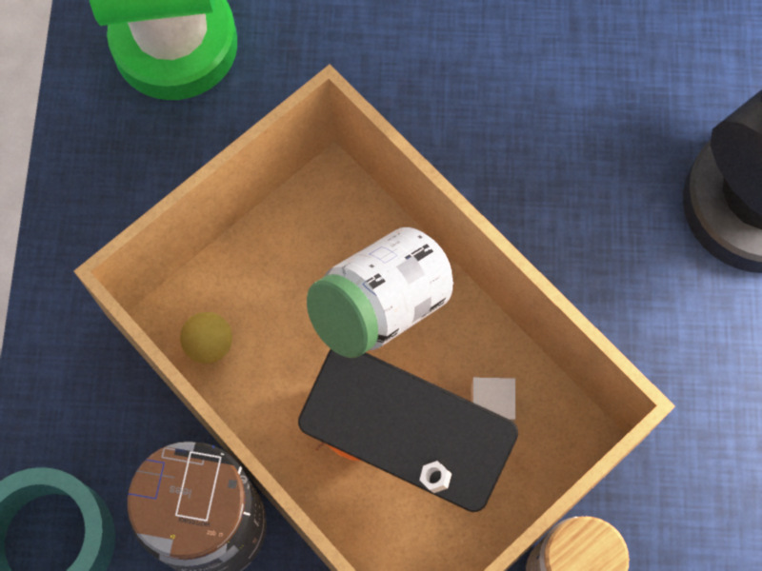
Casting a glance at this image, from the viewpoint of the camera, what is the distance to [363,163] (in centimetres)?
109.4

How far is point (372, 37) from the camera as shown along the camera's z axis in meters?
1.151

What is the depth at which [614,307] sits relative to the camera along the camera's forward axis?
3.503 ft

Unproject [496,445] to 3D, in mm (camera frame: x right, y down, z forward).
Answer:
(87, 120, 942)

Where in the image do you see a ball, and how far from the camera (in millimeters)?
(206, 337), 1016 millimeters

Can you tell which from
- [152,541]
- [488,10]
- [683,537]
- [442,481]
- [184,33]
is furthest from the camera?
[488,10]

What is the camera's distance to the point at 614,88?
113.3cm

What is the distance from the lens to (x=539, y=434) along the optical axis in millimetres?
1031

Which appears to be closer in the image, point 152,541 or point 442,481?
point 152,541

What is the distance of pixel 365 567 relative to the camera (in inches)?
39.32

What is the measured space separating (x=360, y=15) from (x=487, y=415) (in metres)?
0.420

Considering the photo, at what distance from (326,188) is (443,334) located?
167mm

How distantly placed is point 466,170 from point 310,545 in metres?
0.353

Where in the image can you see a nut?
(428, 473)

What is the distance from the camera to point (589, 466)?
1.022 m

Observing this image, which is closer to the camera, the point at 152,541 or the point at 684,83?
the point at 152,541

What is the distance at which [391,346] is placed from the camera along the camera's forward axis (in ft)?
3.463

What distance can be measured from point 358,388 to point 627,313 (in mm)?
260

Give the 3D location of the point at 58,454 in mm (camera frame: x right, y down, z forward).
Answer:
(-265, 139, 1032)
